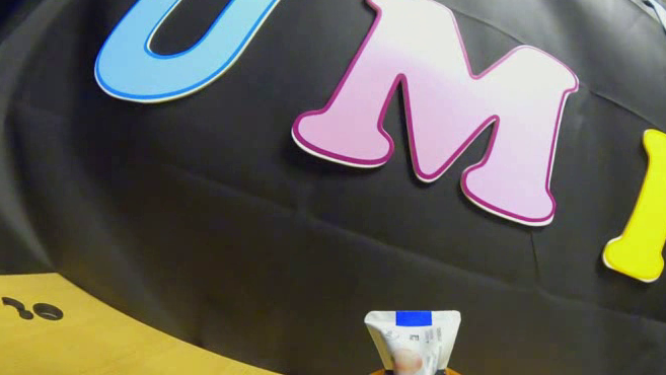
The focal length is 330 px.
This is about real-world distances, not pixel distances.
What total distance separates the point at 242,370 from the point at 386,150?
375mm

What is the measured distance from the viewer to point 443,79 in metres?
0.382

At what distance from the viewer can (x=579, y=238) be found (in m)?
0.344

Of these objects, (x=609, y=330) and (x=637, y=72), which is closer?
(x=609, y=330)

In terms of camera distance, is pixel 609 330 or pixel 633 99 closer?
pixel 609 330

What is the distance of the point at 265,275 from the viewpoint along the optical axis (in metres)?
0.373

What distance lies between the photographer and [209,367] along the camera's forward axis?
34.9 centimetres

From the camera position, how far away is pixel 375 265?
1.193 ft

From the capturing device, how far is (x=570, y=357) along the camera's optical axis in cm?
31.8

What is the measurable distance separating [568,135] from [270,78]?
1.347ft

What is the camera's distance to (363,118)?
379 millimetres

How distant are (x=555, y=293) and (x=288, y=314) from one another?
13.94 inches

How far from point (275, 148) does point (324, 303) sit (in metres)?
0.215

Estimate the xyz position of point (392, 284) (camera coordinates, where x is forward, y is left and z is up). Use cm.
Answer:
(36.0, -6.7, -12.8)

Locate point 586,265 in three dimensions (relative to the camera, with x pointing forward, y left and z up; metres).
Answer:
(0.338, -0.347, -0.115)

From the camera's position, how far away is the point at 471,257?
13.95 inches

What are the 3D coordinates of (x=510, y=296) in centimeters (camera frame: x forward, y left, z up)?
(34.2, -21.9, -15.4)

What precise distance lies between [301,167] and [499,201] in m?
0.242

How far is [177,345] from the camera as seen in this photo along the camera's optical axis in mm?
384

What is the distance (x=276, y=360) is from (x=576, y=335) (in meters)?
0.433
